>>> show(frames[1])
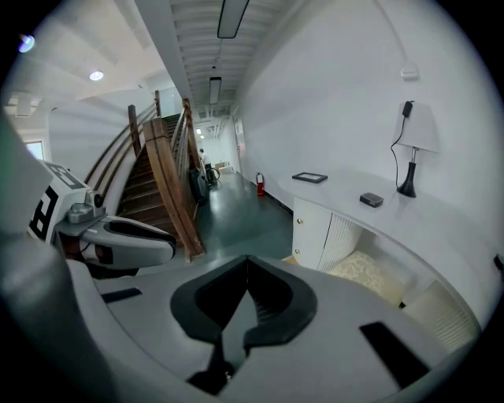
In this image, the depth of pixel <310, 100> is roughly 0.79 meters.
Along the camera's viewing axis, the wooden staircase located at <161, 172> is 0.79 meters out.
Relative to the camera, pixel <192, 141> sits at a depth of 2.60 meters.
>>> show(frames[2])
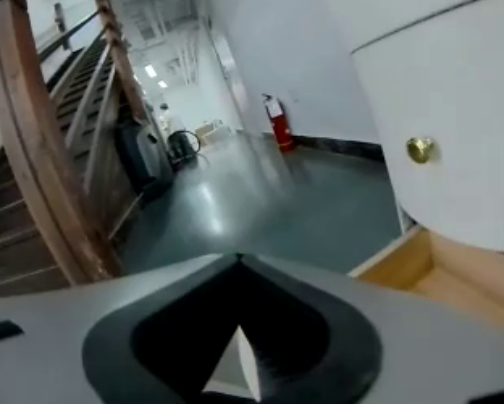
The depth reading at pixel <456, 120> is 0.16 meters.
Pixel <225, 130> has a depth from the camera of 4.33 meters.
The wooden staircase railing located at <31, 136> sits 0.61 meters from the camera.
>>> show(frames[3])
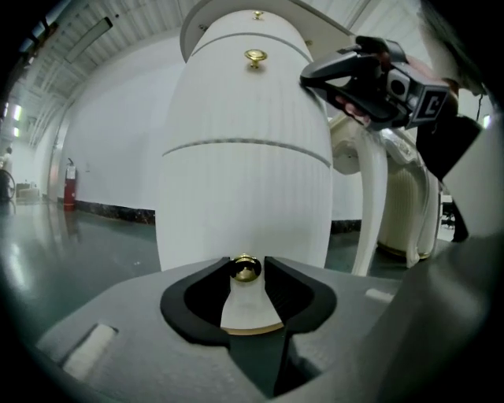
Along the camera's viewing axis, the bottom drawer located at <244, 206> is 0.10 meters out.
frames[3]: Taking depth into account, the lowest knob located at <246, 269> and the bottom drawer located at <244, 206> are 0.06 meters apart.
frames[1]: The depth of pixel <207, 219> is 1.85 meters.
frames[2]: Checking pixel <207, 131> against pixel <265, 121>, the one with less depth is pixel <265, 121>.
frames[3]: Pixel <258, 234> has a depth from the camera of 0.11 meters.
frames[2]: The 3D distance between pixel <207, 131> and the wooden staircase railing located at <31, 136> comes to 3.78 meters.
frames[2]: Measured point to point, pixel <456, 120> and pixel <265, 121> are 2.57 meters apart.
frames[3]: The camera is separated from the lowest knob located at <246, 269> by 0.10 meters.
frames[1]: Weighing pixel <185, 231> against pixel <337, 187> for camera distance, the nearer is pixel <337, 187>.
